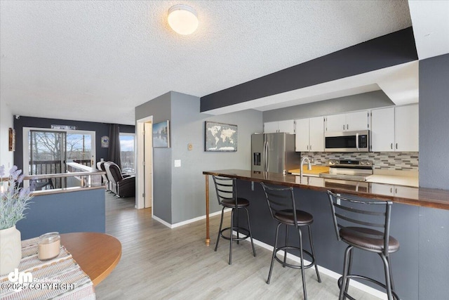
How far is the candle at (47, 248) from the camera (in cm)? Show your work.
Edge pixels: (49, 232), (49, 260)
True span ≈ 15.0 cm
Span in pixels = 260 − 232 = 28 px
Focal length ≈ 200 px
Distance from the camera = focal length × true span ÷ span in pixels = 200 × 15.0 ÷ 28 = 107.1 cm
